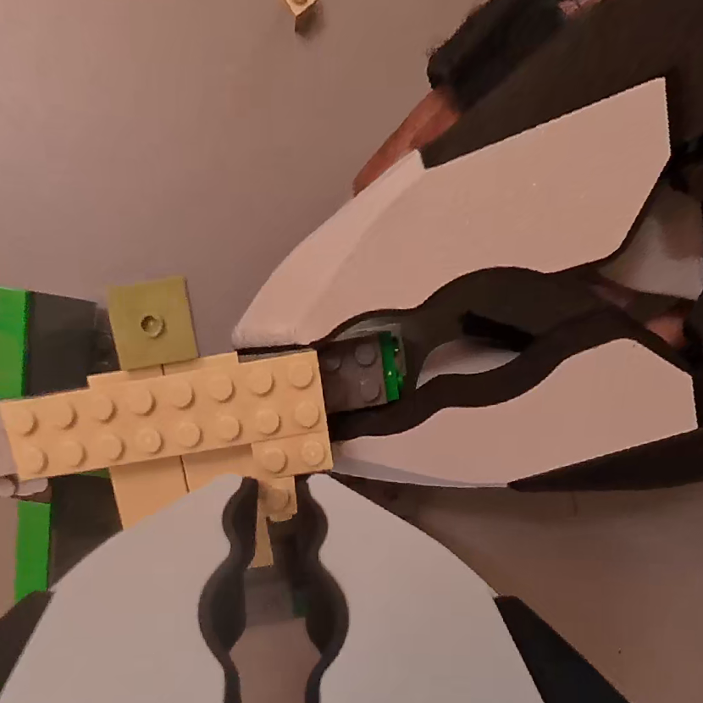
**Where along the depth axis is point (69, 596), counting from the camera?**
approx. 8.4 cm

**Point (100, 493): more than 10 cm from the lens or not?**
yes

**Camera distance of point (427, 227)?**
approx. 14.4 cm

